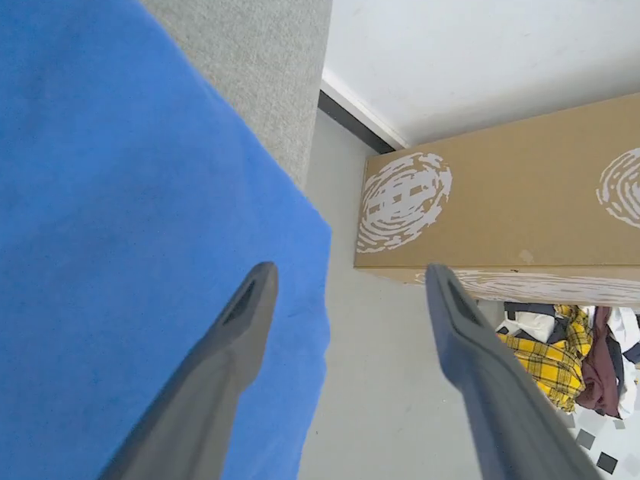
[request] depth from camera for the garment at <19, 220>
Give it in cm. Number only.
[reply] 11
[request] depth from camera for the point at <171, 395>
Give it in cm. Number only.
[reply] 7
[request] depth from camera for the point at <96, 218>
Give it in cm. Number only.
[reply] 13
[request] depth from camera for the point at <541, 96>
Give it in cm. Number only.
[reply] 51
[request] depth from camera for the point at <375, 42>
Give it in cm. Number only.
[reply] 50
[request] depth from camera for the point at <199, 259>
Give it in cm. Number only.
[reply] 15
